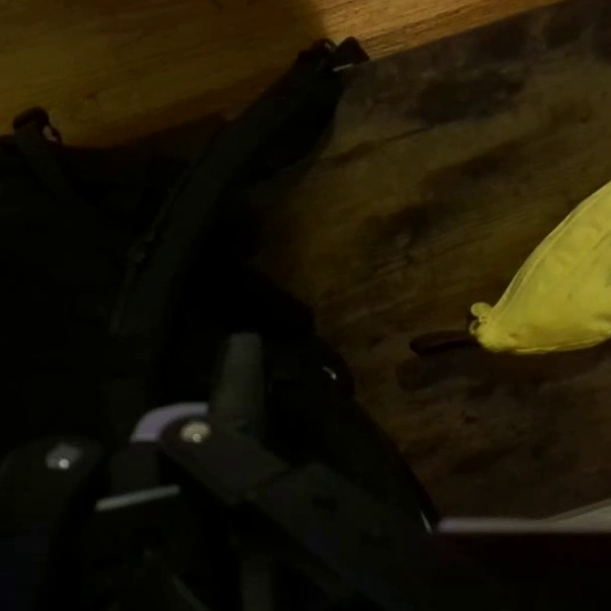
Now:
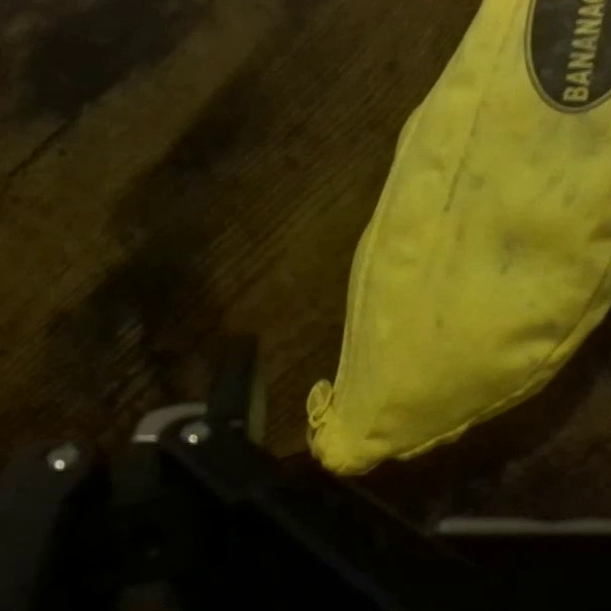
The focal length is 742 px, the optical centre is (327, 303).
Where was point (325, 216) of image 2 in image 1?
[520, 225]
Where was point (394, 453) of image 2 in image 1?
[515, 347]
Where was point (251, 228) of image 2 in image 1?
[483, 215]
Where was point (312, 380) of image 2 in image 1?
[475, 301]
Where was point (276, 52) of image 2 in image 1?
[537, 138]
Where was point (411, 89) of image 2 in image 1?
[588, 183]
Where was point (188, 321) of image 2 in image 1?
[432, 246]
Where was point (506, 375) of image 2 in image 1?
[585, 331]
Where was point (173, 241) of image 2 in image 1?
[445, 205]
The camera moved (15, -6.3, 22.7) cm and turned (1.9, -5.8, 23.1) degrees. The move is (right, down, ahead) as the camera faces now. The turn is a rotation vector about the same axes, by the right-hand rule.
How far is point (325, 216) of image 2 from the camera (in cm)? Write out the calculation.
In image 1: (520, 225)
Lens distortion: small
With the camera's turn undone = (520, 225) rotated by (-1.9, 5.8, -23.1) degrees = (556, 161)
Shift in x = 556 - 325 = 231 px
Pixels from centre = 556 - 327 = 229 px
Depth = (focal length * move right - pixels from centre * move ahead) / shift = (742 * 15 - 229 * 22.7) / 231 = (11130 - 5198.3) / 231 = 5931.7 / 231 = 25.7 cm
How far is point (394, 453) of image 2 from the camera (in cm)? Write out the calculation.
In image 1: (515, 347)
Lens distortion: small
With the camera's turn undone = (515, 347) rotated by (-1.9, 5.8, -23.1) degrees = (603, 278)
Shift in x = 603 - 394 = 209 px
Pixels from centre = 603 - 327 = 276 px
Depth = (focal length * move right - pixels from centre * move ahead) / shift = (742 * 15 - 276 * 22.7) / 209 = (11130 - 6265.2) / 209 = 4864.8 / 209 = 23.3 cm
